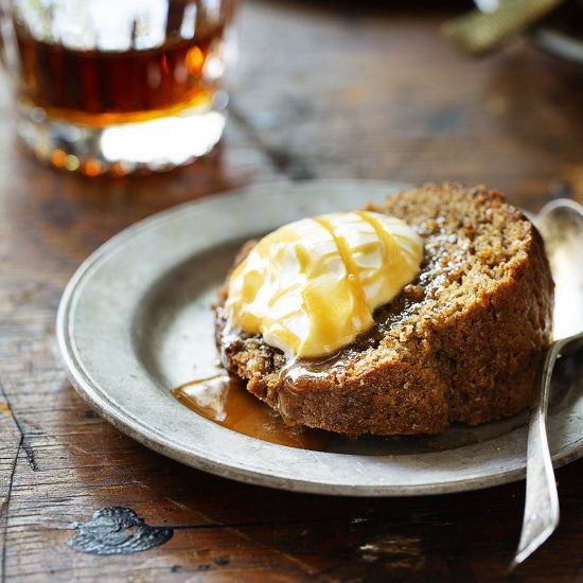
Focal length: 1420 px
Which is farther out, the whipped cream dollop or the amber liquid seen at column 116, row 81?
Answer: amber liquid
Which is the more faraway one, the glass base or the point at column 263, row 293?
Answer: glass base
What's the depth to the sauce pooling on plate? Answer in inches.
Answer: 16.8
By how much does the camera's distance to the point at column 51, row 171 exceed its distance to the point at column 224, row 463? Answer in inches.
Answer: 8.5
